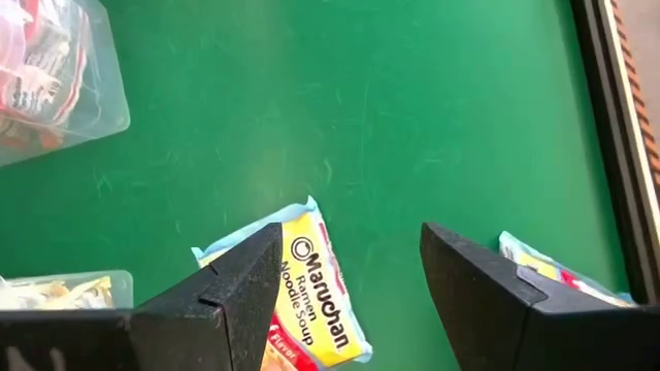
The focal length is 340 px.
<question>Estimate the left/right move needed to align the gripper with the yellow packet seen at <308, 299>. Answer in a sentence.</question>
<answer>The left-right offset of the yellow packet seen at <308, 299> with respect to the end effector is 2.6 cm to the left.</answer>
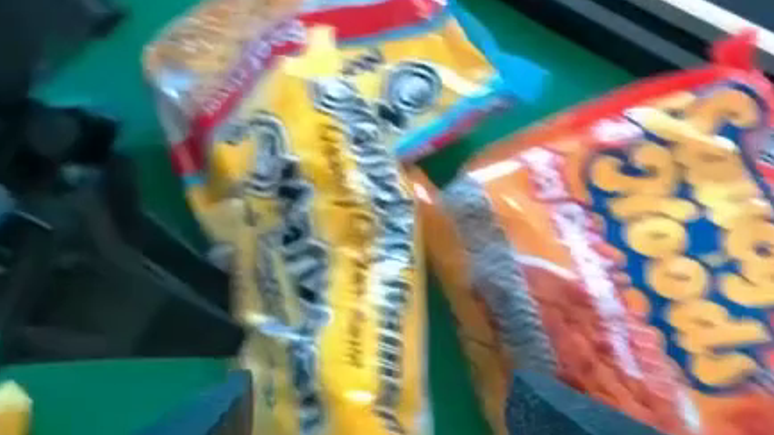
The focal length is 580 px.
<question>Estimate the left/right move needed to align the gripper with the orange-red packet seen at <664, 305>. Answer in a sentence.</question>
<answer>The left-right offset of the orange-red packet seen at <664, 305> with respect to the end effector is 7.7 cm to the right.</answer>
